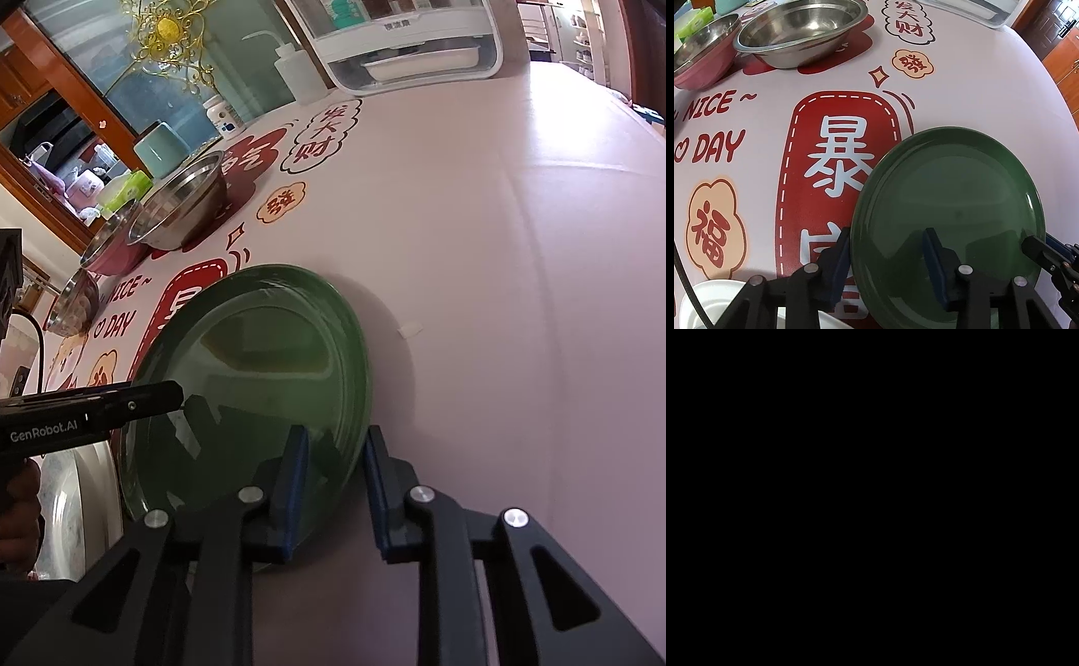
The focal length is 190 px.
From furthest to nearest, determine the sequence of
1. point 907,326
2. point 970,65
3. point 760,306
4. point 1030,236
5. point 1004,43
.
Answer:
point 1004,43 > point 970,65 > point 1030,236 > point 907,326 > point 760,306

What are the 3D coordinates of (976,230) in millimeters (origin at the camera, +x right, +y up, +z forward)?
(78, -50, 128)

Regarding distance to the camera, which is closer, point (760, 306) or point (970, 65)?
point (760, 306)

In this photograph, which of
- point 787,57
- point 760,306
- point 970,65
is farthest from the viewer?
point 970,65

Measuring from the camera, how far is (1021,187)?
13.9 cm

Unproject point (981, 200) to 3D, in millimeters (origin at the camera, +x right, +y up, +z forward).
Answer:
(85, -28, 135)

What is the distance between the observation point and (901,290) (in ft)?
0.344

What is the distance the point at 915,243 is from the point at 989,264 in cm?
7.0

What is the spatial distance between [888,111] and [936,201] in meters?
0.090

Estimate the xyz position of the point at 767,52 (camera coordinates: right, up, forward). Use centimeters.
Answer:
(-10.0, 10.4, 13.1)

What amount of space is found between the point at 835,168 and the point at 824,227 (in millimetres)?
44

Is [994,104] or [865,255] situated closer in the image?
[865,255]

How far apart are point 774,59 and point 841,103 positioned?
87 mm

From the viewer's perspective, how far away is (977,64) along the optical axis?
0.226 meters

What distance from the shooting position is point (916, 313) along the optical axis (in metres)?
0.099

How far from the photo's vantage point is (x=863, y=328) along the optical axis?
98mm

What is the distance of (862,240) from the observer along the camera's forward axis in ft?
0.360

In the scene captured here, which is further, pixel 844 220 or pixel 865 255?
pixel 844 220

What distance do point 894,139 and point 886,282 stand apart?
11.0 cm

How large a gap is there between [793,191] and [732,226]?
0.205 ft

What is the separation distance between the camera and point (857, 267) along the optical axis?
10.1cm

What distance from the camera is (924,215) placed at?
0.127 metres

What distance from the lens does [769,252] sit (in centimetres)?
11.2
